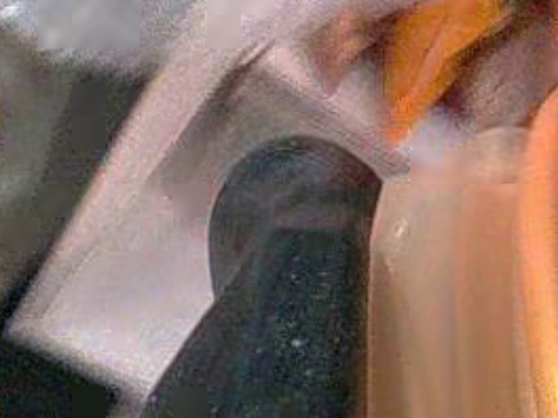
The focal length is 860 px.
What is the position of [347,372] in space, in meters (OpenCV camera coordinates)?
(0.005, 0.012, 0.067)

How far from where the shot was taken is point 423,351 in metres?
0.08

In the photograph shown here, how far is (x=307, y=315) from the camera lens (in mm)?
69

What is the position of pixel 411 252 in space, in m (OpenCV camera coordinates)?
(0.013, 0.004, 0.083)

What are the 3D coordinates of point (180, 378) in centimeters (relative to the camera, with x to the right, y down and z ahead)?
(-0.7, 1.3, 6.9)

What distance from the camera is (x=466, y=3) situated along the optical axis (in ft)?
1.50

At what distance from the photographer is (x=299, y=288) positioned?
0.234ft

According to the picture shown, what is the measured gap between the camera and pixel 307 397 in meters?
0.06

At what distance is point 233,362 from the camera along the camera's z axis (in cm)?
6.6

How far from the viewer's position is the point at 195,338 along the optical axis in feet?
0.24

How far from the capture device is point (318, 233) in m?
0.08

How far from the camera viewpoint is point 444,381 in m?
0.07

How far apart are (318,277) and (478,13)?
418 mm
